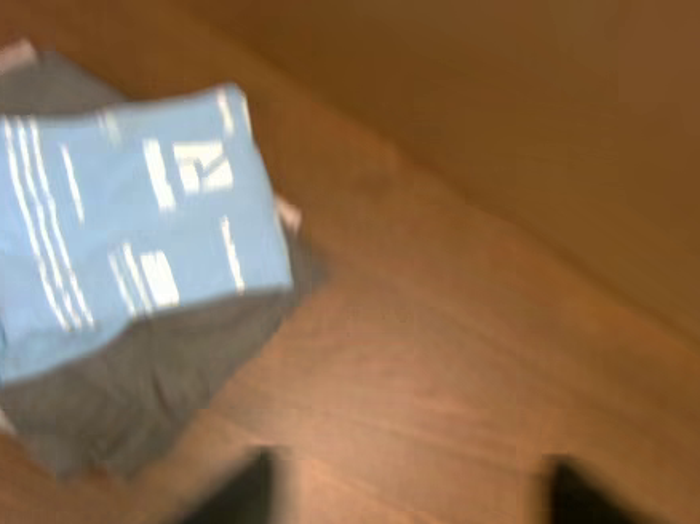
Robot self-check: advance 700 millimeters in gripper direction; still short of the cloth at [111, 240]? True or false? False
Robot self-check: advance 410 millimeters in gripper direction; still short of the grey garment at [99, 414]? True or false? False
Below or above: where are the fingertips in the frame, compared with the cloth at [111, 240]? Below
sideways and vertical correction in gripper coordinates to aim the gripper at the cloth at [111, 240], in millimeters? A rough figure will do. Left by 237 millimeters, down by 70 millimeters
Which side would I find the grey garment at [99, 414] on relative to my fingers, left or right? Left
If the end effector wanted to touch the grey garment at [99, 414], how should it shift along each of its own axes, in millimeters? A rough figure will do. Left by 239 millimeters, down by 184 millimeters, forward by 236 millimeters
